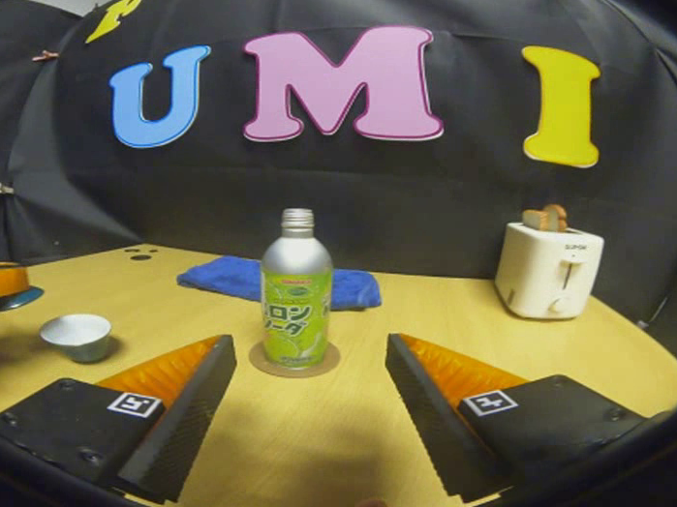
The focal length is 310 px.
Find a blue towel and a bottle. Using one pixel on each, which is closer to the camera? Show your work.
Blue towel: pixel (228, 277), depth ≈ 52.3 cm
Bottle: pixel (296, 265), depth ≈ 25.8 cm
Comparison: 25.8 < 52.3
Closer to the camera: bottle
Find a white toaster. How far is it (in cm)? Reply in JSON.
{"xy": [551, 260], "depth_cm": 33.0}
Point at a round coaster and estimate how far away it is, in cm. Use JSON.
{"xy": [258, 359], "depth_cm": 29.7}
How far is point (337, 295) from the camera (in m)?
0.466
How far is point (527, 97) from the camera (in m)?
0.412
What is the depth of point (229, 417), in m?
0.203
